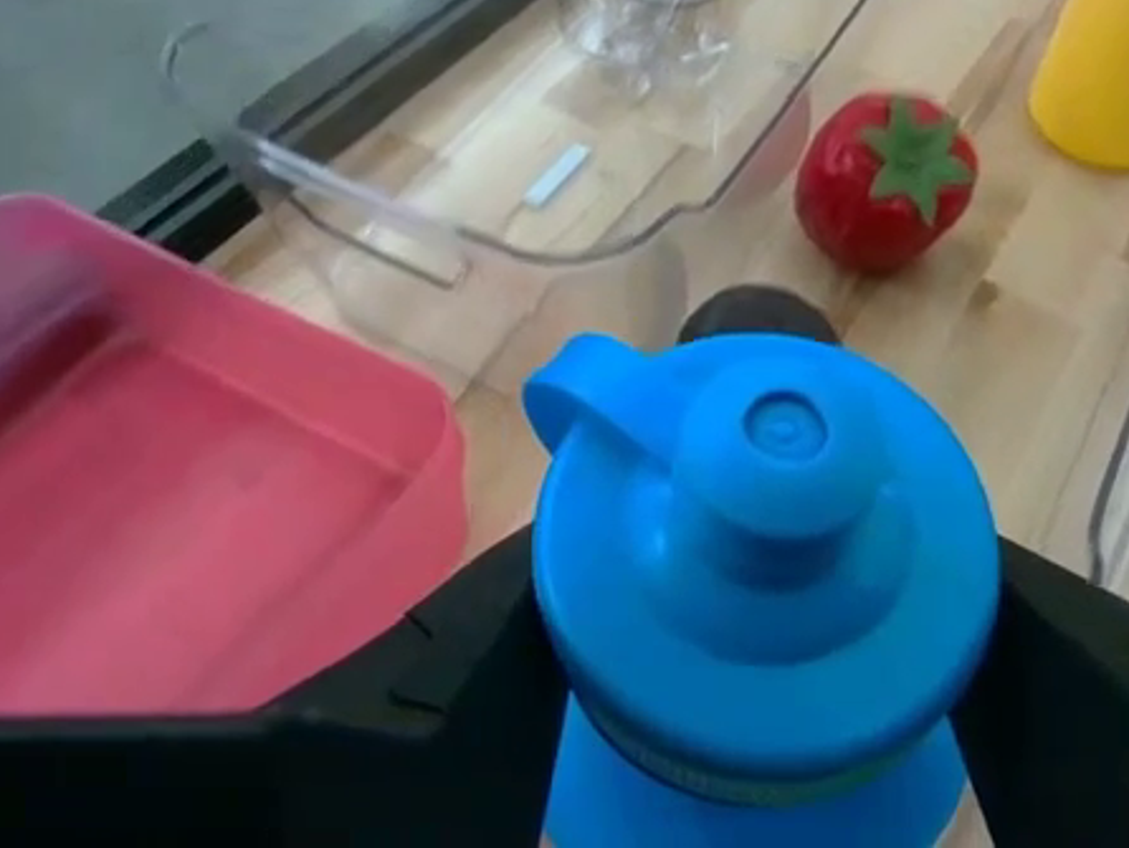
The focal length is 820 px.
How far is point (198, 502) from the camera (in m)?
0.280
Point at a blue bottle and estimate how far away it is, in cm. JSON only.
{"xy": [765, 555], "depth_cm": 6.8}
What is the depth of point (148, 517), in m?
0.277
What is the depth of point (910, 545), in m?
0.078
